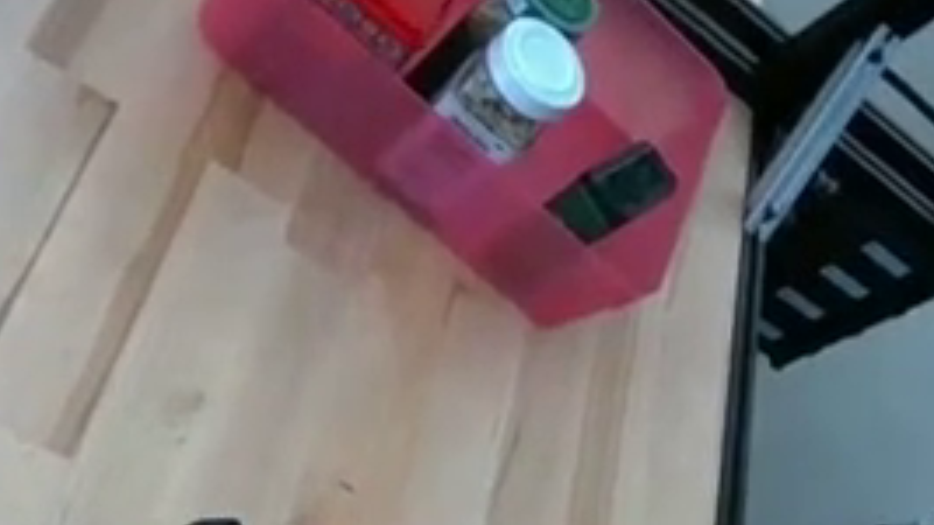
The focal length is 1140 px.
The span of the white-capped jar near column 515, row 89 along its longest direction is 5.8 cm.
